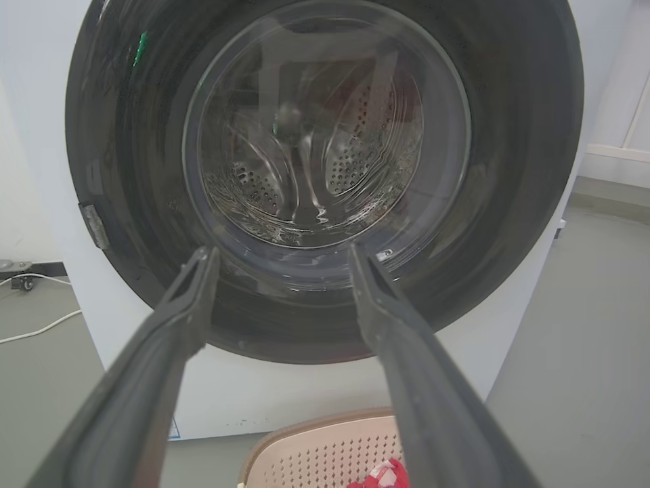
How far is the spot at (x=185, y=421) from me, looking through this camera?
The spot at (x=185, y=421) sits about 51 cm away.
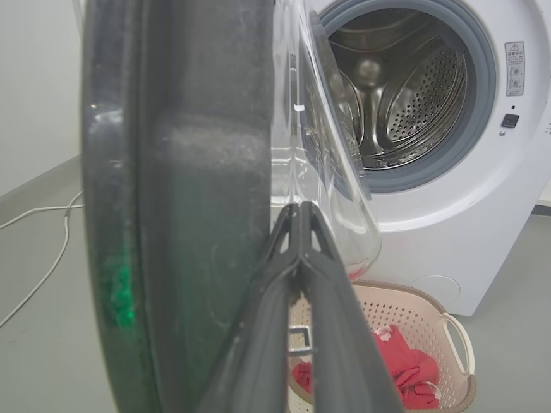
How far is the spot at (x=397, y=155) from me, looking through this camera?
The spot at (x=397, y=155) sits about 58 cm away.
